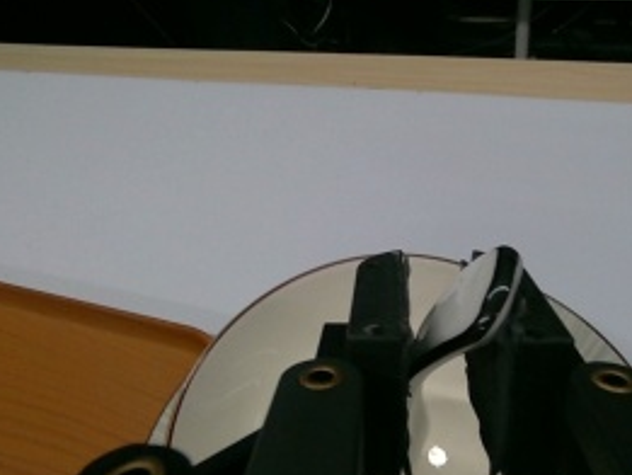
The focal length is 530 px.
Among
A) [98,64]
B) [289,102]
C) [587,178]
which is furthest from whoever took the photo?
[98,64]

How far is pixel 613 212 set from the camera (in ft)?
0.869

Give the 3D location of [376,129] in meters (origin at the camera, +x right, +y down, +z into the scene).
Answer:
(0.043, -0.074, 0.364)

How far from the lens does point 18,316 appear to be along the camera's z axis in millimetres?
303

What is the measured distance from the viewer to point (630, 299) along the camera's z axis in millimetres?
226

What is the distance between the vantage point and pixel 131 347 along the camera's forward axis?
268 mm

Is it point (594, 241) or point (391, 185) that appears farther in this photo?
point (391, 185)

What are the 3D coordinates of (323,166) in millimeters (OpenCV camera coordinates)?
(6, -46, 347)

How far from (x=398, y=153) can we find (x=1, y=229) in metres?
0.265

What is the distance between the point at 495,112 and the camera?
351 mm

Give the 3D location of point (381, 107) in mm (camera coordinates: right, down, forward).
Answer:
(48, -94, 384)

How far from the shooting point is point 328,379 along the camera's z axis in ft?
0.232

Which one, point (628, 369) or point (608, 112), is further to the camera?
point (608, 112)

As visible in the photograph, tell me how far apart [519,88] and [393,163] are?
0.495 ft

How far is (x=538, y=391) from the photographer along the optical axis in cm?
7.1

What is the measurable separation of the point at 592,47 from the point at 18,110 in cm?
181.2

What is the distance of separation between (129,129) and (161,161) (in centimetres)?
6.3

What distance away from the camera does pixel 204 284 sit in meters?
0.293

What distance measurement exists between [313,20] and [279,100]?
1398 millimetres

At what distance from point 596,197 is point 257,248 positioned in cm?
19.2

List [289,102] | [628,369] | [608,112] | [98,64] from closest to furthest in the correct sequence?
[628,369]
[608,112]
[289,102]
[98,64]

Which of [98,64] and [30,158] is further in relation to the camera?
[98,64]

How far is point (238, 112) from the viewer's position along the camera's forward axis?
420 mm
